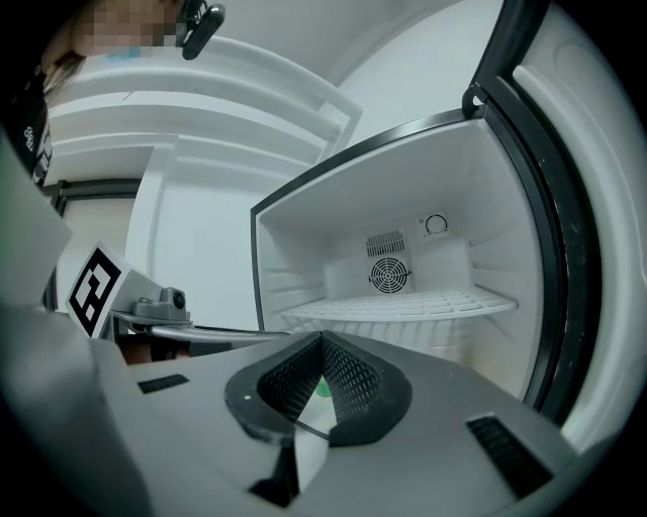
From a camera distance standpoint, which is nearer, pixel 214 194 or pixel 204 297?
pixel 204 297

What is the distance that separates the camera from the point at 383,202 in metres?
0.263

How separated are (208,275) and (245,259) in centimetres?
17.9

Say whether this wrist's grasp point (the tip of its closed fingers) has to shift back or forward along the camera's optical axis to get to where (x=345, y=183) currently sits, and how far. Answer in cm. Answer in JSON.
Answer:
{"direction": "forward", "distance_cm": 9.5}

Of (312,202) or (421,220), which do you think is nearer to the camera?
(312,202)

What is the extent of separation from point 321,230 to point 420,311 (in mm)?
291

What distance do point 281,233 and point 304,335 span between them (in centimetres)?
25.8

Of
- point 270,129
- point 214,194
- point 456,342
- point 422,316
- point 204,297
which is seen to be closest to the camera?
point 422,316

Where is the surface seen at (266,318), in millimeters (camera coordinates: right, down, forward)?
(-105, 112, 261)

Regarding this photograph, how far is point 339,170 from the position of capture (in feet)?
0.580

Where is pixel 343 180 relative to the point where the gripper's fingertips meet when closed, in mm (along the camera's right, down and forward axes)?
(34, -160, 89)

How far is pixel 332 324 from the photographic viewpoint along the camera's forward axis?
40.4cm

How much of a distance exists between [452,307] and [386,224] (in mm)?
236

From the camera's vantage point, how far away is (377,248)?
351 millimetres

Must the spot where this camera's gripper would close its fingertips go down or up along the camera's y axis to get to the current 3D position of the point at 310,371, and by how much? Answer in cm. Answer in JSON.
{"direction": "down", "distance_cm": 2.2}

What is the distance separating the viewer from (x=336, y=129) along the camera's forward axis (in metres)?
0.812

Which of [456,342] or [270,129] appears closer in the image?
[456,342]

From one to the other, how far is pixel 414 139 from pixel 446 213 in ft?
0.697

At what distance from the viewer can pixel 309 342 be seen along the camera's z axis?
89mm

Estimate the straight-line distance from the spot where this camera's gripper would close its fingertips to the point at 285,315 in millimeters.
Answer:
199

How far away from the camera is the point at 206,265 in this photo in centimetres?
56.4

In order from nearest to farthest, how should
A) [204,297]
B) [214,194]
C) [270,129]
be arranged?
1. [204,297]
2. [214,194]
3. [270,129]

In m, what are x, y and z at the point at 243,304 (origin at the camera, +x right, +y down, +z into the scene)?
(-0.363, 0.210, 0.628)

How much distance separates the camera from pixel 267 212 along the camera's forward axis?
0.266 m

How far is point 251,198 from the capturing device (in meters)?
0.745

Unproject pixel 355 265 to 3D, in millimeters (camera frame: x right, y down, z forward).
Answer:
(81, 18, 383)

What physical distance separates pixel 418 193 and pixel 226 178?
866 millimetres
